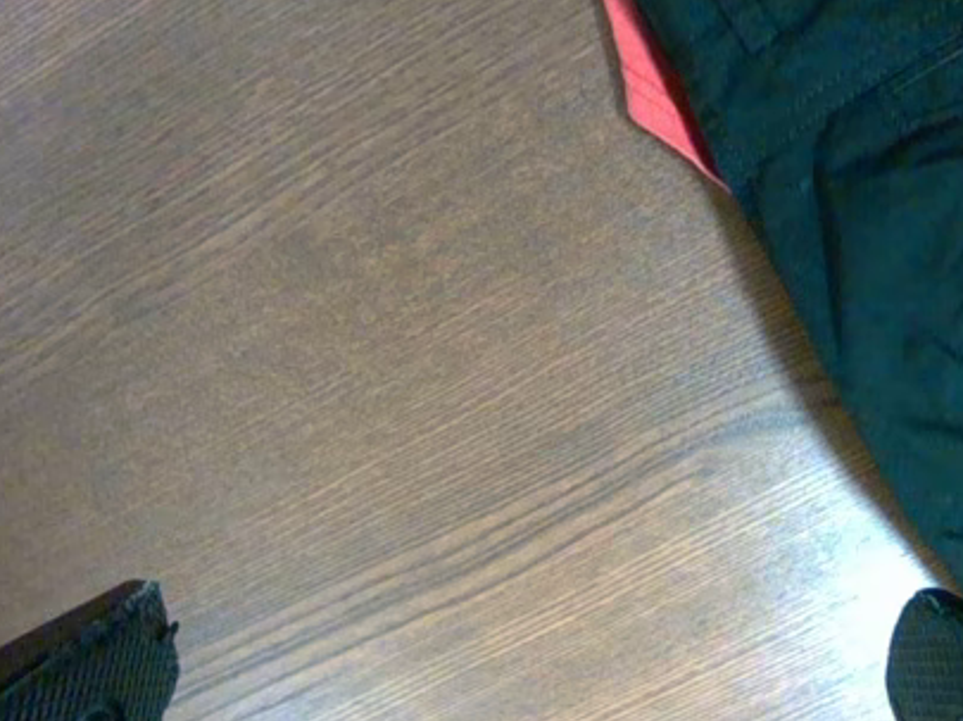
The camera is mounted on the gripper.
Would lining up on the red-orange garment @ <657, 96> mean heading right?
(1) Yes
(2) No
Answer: 1
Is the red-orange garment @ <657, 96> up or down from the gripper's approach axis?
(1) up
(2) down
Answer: 1
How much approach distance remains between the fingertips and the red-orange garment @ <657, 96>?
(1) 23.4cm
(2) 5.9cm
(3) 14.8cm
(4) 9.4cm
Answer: 1
